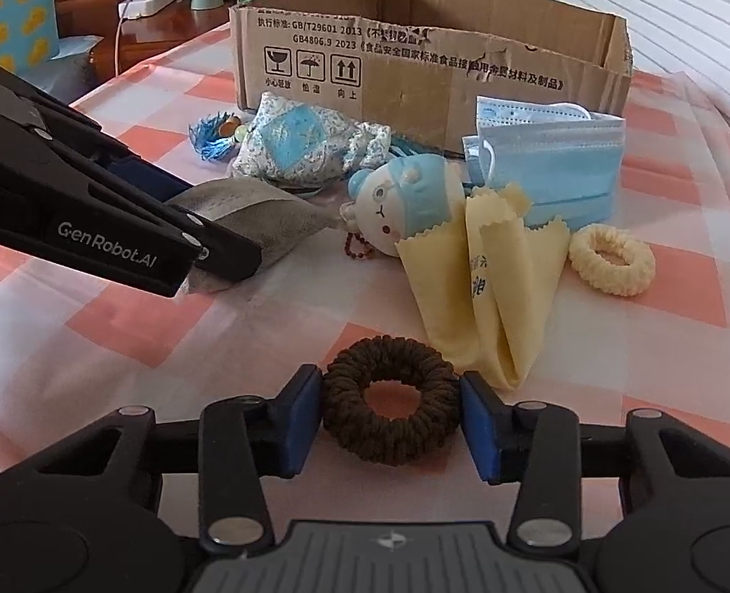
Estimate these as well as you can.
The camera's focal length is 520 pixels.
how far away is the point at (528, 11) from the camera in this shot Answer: 431 mm
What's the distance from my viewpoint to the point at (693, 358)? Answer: 190 mm
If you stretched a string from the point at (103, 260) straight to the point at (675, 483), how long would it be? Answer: 134 mm
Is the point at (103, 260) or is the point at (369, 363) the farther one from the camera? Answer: the point at (369, 363)
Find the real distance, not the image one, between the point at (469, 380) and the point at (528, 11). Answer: 444 mm
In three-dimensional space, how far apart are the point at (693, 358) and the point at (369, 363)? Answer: 145 mm
